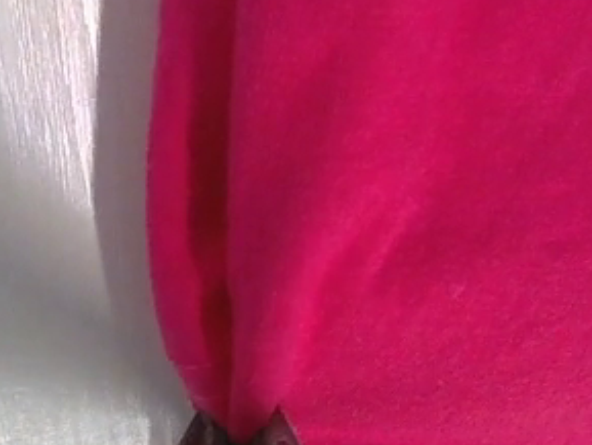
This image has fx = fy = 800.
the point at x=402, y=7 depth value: 0.130 m
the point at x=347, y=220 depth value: 0.139 m
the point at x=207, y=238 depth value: 0.132 m
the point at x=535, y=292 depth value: 0.166 m
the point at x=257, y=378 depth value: 0.140 m
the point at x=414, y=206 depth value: 0.149 m
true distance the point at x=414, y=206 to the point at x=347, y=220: 0.016 m
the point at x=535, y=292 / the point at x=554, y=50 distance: 0.048 m
